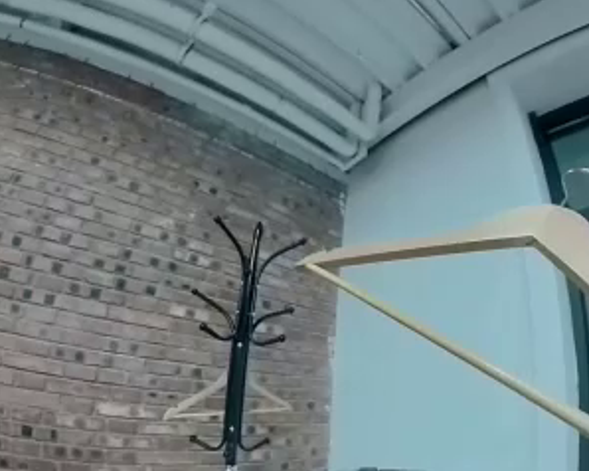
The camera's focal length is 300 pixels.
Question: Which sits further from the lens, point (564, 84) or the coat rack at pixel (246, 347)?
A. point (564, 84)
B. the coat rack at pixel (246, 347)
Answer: A. point (564, 84)

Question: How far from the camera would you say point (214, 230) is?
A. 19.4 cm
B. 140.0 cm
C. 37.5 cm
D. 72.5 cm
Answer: B. 140.0 cm

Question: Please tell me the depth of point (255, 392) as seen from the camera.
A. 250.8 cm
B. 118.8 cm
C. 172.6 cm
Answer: B. 118.8 cm

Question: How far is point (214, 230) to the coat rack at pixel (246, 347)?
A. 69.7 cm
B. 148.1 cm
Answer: A. 69.7 cm

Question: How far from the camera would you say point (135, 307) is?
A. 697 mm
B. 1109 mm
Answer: B. 1109 mm

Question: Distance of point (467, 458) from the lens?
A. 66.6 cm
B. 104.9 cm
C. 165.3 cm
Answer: A. 66.6 cm

